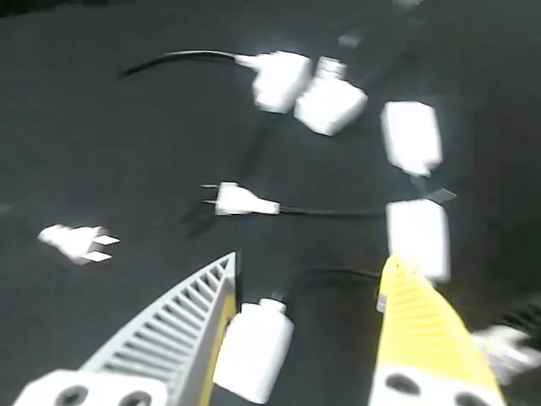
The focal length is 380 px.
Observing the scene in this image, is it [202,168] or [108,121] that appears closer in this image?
[202,168]

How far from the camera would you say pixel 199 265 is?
0.266 metres

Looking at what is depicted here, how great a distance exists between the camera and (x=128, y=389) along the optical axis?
0.232 feet

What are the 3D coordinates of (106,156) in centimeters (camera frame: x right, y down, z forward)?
(-12.4, -3.3, 30.8)

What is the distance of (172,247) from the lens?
0.892 feet

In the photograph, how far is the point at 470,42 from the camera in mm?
363

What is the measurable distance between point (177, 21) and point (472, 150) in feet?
0.964

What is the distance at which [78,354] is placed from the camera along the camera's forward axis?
241 mm

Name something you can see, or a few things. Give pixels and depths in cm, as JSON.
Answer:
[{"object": "white block", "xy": [254, 351], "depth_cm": 23.2}, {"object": "loose two-prong plug", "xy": [241, 200], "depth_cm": 28.3}]

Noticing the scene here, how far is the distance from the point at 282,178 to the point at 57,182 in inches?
6.83

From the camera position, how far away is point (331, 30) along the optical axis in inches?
14.65

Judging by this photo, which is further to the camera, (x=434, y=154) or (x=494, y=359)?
(x=434, y=154)

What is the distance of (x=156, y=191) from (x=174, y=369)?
0.224 metres

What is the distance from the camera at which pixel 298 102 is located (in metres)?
0.327

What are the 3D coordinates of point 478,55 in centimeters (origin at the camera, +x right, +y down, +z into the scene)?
(20.0, -13.2, 35.6)

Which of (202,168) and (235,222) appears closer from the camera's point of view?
(235,222)

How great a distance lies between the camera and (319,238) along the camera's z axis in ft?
0.900

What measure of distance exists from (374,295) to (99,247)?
0.191 metres
